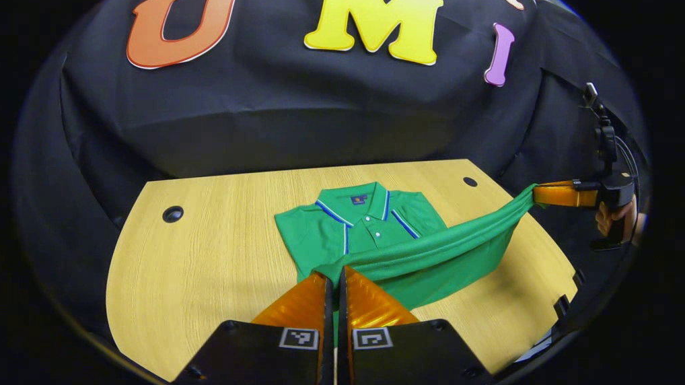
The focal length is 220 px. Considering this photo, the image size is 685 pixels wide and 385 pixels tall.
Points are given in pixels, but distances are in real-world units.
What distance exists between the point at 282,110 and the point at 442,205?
461mm

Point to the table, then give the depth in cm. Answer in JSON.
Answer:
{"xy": [206, 254], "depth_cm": 30.3}

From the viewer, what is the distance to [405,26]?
13.67 inches

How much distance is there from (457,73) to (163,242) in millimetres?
846

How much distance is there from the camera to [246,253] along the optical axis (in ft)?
1.065

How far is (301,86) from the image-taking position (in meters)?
0.410

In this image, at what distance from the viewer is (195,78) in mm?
311

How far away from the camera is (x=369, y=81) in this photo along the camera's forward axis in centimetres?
43.7

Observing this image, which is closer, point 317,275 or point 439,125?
point 317,275

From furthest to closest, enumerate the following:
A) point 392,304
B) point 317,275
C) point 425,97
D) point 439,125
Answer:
point 439,125 → point 425,97 → point 317,275 → point 392,304

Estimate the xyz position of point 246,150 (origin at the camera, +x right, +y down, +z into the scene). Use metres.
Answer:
(-0.232, -0.114, 0.474)

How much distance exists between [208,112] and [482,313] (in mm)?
705

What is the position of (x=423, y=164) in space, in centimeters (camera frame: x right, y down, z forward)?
(26.4, -10.1, 65.8)

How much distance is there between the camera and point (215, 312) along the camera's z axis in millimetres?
222

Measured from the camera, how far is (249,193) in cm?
45.5

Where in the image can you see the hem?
[449, 251]

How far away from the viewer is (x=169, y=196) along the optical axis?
396 mm

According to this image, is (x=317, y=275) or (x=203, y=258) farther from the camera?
(x=203, y=258)

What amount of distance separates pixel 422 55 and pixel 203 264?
696mm

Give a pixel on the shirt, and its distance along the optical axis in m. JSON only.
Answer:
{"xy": [368, 227], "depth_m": 0.409}
